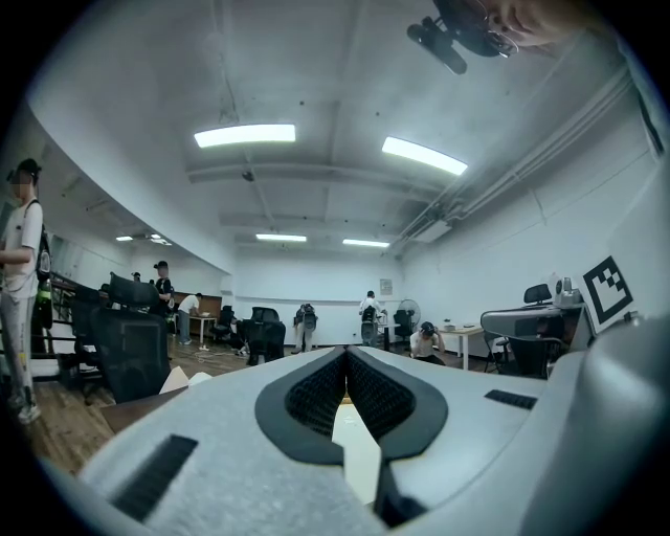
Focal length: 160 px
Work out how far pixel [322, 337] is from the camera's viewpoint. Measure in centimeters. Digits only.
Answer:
466.3
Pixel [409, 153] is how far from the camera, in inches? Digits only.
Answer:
59.7
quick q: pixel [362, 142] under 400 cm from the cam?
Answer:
Yes
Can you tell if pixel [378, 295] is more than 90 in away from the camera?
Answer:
Yes
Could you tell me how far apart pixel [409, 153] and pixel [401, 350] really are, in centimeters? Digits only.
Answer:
438.9
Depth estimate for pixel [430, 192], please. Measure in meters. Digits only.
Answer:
2.948
